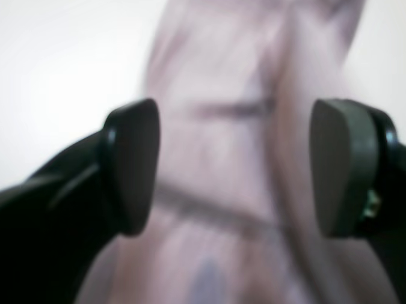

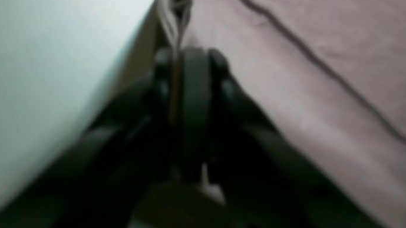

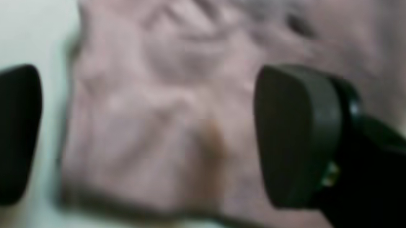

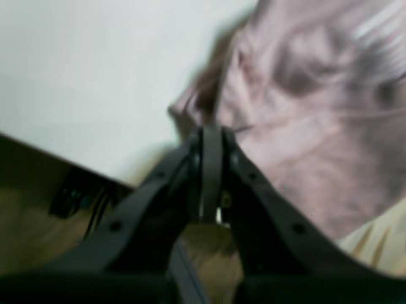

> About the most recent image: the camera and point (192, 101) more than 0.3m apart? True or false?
false
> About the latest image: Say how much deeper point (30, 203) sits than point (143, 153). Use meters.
0.605m
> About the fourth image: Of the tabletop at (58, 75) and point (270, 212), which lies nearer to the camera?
point (270, 212)
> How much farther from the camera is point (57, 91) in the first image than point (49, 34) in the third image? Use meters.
0.058m
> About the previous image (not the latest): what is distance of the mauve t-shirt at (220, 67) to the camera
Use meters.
0.182m
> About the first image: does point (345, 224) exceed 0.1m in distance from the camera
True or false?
false
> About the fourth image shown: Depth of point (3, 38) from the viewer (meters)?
0.088m
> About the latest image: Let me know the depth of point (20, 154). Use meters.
0.675m
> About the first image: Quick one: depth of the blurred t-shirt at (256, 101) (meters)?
0.231m
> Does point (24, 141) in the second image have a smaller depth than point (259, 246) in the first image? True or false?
true
